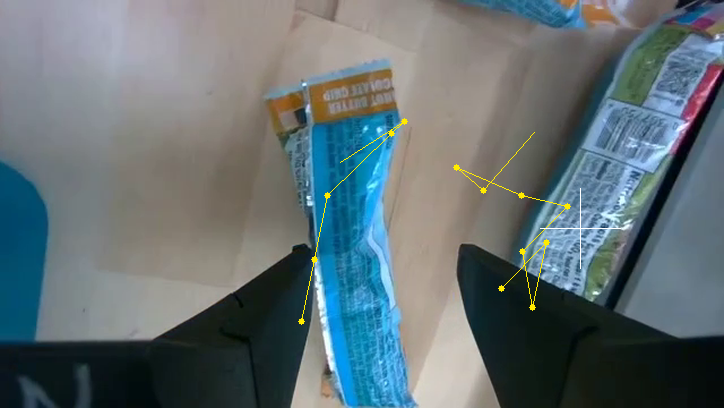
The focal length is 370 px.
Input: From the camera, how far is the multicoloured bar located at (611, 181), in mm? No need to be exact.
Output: 135 mm.
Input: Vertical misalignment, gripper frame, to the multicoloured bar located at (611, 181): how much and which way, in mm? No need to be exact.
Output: Up by 16 mm.
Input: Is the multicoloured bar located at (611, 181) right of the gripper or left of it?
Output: Right.
